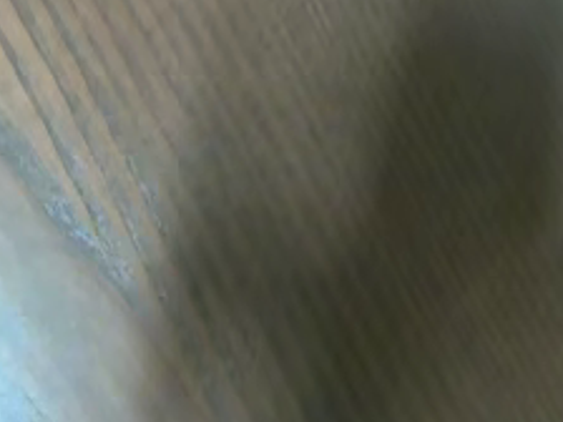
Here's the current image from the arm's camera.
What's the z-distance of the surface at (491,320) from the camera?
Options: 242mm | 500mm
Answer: 242mm
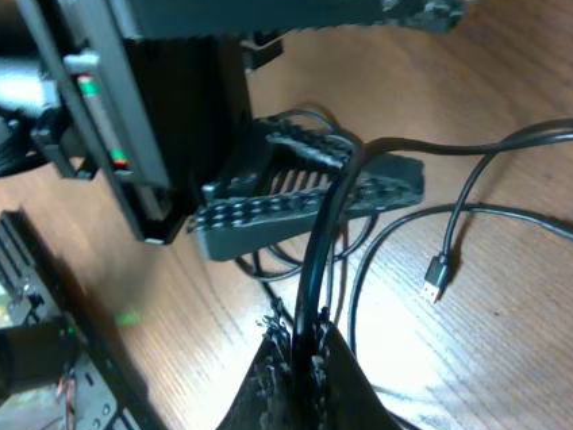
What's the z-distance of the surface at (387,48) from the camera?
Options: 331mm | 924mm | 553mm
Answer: 331mm
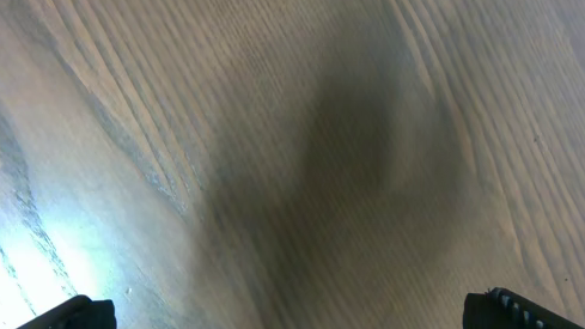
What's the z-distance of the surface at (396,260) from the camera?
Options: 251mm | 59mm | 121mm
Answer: 251mm
